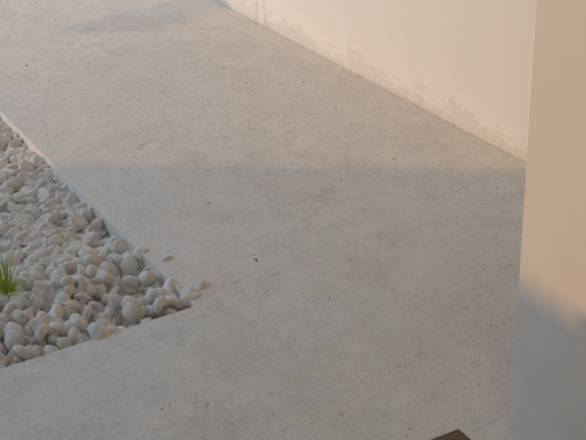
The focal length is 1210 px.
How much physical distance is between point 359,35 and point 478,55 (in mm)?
598

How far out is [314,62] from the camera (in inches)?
163

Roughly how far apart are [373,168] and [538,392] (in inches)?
52.0

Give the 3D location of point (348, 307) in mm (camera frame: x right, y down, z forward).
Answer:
(123, 196, 2752)

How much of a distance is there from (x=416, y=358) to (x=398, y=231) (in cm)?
55

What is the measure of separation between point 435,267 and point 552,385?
0.81 m

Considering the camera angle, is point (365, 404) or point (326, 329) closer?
point (365, 404)

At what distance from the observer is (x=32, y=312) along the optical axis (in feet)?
9.18

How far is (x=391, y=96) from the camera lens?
383 cm

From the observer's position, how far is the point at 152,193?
10.8ft

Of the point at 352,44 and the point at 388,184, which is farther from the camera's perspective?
the point at 352,44

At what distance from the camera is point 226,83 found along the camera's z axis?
4.00m

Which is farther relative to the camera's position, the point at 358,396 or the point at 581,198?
the point at 358,396

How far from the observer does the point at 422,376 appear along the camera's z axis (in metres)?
2.51

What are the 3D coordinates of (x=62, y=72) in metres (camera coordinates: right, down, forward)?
(-0.80, -0.51, 4.18)

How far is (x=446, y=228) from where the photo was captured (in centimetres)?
306

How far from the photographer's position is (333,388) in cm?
248

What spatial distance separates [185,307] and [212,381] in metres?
0.34

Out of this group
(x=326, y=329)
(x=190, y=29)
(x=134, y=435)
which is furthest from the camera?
(x=190, y=29)

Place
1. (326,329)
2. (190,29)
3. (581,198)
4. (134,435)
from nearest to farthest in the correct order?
(581,198), (134,435), (326,329), (190,29)

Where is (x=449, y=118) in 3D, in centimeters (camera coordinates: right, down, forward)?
(45, -29, 363)

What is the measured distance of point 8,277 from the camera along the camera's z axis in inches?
112

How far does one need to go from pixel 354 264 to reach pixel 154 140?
95cm
